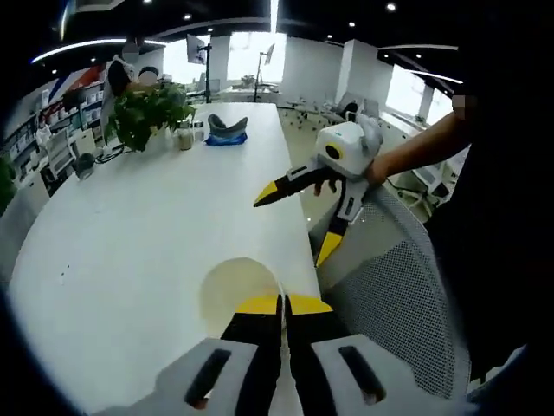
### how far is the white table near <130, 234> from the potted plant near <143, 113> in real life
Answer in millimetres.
427 millimetres.

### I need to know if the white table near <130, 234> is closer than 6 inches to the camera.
No.

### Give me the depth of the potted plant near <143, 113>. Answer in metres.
0.437 metres.

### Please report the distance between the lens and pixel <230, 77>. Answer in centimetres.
376.7 centimetres.

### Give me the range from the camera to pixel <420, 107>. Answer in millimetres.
3772 millimetres.

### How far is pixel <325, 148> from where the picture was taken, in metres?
0.232 metres.

